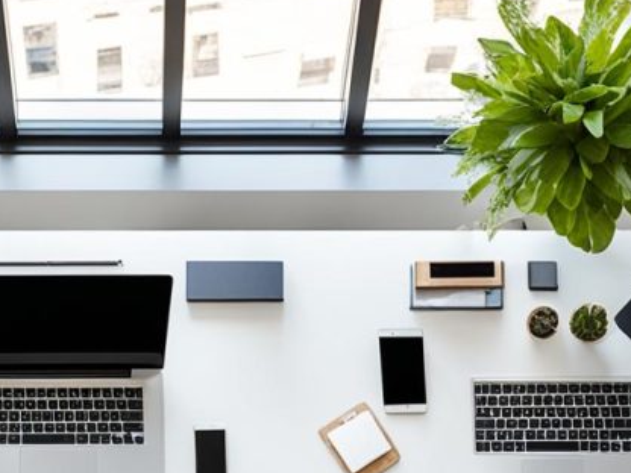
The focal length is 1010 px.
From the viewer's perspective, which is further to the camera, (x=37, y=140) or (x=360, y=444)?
(x=37, y=140)

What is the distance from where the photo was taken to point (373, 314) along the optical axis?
2.38 meters

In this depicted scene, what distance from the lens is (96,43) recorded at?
286cm

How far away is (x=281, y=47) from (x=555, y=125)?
1079 millimetres

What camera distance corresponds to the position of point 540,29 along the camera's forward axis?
2.14m

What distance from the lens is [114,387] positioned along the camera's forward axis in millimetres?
2178

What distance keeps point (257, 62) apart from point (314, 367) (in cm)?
107

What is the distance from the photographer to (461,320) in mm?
2397

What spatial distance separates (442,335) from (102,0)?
129 centimetres

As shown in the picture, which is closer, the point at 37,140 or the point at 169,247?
the point at 169,247

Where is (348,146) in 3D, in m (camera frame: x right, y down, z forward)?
(0.09, -0.27, 3.14)

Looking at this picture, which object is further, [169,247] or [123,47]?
[123,47]

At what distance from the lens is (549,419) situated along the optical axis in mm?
2275

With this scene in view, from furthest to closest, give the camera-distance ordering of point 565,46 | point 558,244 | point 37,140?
1. point 37,140
2. point 558,244
3. point 565,46

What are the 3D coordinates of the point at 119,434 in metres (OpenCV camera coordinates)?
(-0.43, 0.43, 2.15)

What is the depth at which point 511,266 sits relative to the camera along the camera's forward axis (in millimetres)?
2469

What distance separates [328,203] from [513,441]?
109cm

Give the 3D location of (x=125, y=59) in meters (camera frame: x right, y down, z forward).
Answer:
(-0.55, -0.51, 2.92)

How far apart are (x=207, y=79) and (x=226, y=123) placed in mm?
159

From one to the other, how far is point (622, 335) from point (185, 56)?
138 cm

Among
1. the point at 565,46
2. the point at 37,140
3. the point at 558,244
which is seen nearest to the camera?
the point at 565,46

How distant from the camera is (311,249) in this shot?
2454 mm

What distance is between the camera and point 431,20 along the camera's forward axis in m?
2.91
